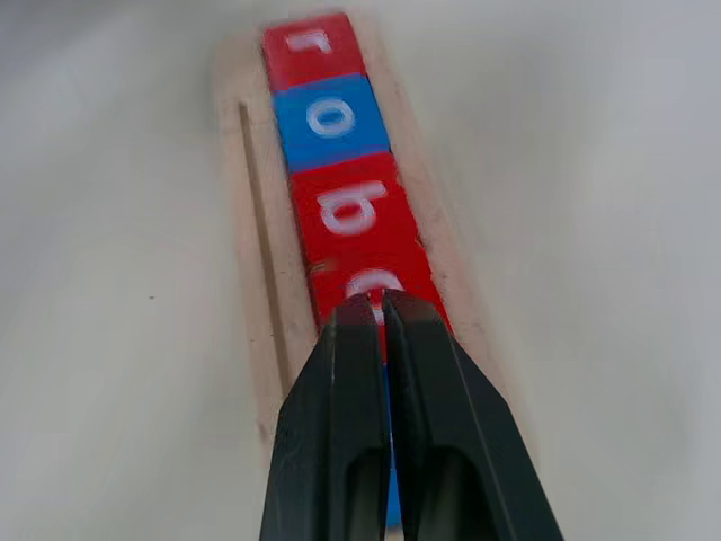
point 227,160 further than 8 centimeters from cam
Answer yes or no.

yes

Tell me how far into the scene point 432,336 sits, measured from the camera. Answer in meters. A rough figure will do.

Around 0.07 meters.

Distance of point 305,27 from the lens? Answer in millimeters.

148 millimeters.

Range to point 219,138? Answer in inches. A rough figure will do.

Close to 6 inches.

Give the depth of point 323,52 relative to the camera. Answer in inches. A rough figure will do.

Roughly 6 inches from the viewpoint.

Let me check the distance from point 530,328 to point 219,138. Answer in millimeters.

Best guess: 114 millimeters.

